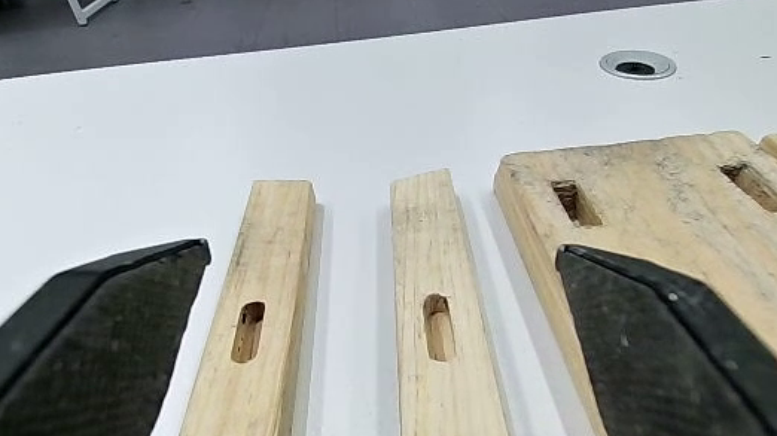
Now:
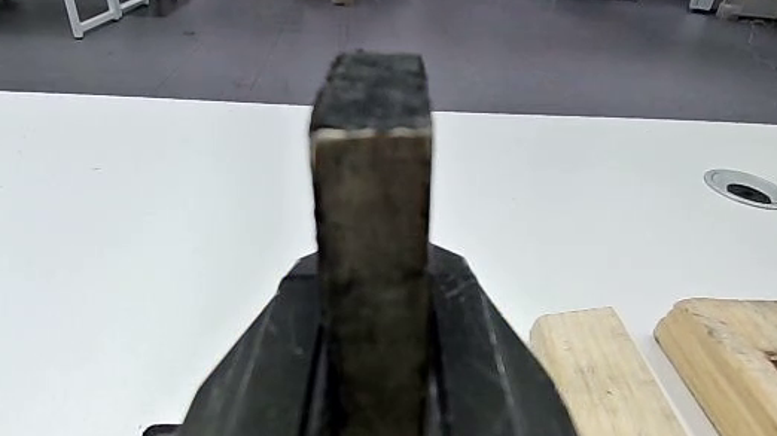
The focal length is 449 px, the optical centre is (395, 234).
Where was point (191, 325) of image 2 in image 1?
[149, 222]
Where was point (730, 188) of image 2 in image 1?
[619, 67]
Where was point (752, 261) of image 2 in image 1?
[612, 125]
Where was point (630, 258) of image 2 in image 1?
[503, 137]
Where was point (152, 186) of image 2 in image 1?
[123, 134]
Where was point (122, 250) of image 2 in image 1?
[101, 181]
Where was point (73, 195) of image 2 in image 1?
[64, 149]
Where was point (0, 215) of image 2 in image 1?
[13, 169]
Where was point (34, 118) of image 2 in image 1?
[32, 96]
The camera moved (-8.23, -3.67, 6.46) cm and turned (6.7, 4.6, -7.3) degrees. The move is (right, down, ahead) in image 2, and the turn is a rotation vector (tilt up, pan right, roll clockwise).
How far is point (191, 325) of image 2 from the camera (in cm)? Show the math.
In image 1: (149, 222)
Lens distortion: small
With the camera's turn undone = (149, 222) rotated by (-6.7, -4.6, 7.3) degrees = (100, 240)
Parallax in x = 100 − 191 = -91 px
Pixels from centre = 100 − 395 = -295 px
Depth = (focal length × move right − pixels from centre × move ahead) ÷ parallax = (449 × (-8.23) − (-295) × 6.46) ÷ (-91) = (-3695.27 − (-1905.7)) ÷ (-91) = -1789.57 ÷ (-91) = 19.7 cm
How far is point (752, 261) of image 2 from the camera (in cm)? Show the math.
In image 1: (612, 125)
Lens distortion: small
With the camera's turn undone = (612, 125) rotated by (-6.7, -4.6, 7.3) degrees = (574, 207)
Parallax in x = 574 − 752 = -178 px
Pixels from centre = 574 − 395 = 179 px
Depth = (focal length × move right − pixels from centre × move ahead) ÷ parallax = (449 × (-8.23) − 179 × 6.46) ÷ (-178) = (-3695.27 − 1156.34) ÷ (-178) = -4851.61 ÷ (-178) = 27.3 cm
